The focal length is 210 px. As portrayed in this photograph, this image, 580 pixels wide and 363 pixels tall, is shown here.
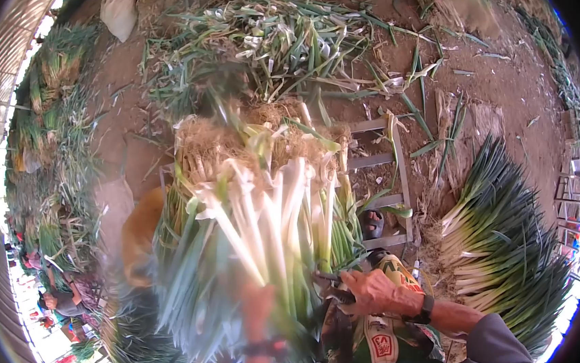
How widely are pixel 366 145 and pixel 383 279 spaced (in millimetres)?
820

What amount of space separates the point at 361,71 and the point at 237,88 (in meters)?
0.71

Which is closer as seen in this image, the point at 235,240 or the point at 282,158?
the point at 235,240

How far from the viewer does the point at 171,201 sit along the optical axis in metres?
0.68

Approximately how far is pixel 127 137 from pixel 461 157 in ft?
7.84

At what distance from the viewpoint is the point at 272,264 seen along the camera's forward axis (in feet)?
1.62

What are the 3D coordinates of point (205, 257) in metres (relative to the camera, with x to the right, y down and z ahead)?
(-0.253, 0.229, 0.566)

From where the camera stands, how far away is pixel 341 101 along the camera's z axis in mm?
1074

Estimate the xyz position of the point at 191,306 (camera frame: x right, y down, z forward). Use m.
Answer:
(-0.332, 0.431, 0.573)

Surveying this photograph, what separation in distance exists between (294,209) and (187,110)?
0.99 meters

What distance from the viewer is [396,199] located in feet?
2.62

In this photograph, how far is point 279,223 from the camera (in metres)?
0.53

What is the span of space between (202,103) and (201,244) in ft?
2.88

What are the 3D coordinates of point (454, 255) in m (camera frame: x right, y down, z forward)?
(0.842, 0.372, 0.775)

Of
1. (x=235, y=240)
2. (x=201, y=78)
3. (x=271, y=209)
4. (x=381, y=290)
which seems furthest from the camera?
(x=201, y=78)

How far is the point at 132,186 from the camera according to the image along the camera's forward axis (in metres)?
1.31

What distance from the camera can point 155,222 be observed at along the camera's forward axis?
89.2 cm

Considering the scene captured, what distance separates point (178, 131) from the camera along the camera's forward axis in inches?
27.22

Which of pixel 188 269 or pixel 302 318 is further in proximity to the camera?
pixel 188 269

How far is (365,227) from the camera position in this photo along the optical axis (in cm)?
104.5

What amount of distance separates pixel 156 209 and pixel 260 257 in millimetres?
848

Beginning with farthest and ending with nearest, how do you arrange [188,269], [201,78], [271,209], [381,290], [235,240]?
[201,78] > [188,269] > [271,209] > [235,240] > [381,290]
